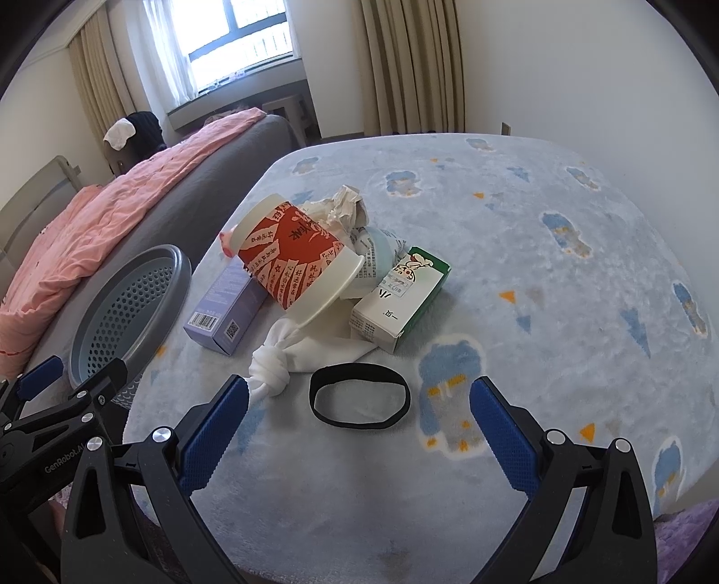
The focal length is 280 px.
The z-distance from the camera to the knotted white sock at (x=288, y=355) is 191 mm.
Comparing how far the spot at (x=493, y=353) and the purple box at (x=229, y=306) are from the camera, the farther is the purple box at (x=229, y=306).
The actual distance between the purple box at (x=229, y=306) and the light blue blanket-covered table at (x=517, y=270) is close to 258 mm.
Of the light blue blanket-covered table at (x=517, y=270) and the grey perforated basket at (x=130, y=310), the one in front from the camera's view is the light blue blanket-covered table.
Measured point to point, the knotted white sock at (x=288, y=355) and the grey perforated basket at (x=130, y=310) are 413 mm apart.
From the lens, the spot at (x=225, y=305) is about 212 mm away.
